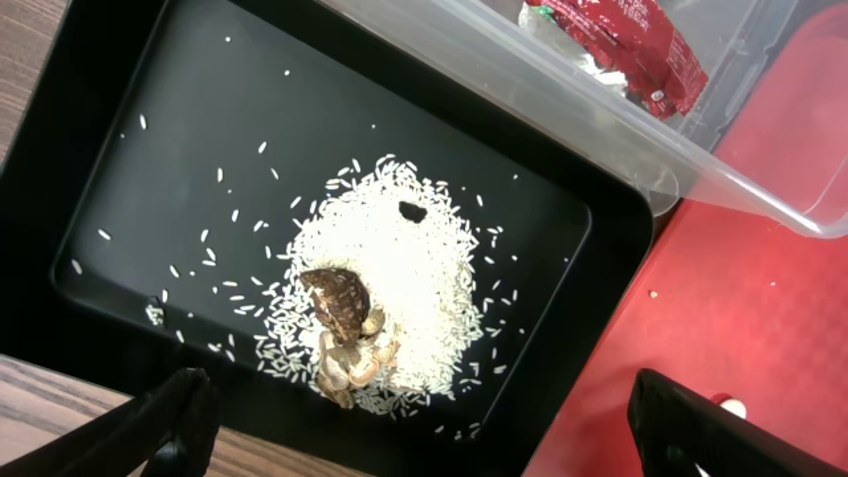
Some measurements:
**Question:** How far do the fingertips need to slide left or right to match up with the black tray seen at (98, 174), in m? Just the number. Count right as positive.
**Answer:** -0.153

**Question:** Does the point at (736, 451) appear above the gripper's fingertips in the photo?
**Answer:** no

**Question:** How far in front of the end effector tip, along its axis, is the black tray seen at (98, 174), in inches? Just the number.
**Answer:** 4.8

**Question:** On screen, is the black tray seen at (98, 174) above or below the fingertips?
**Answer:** above

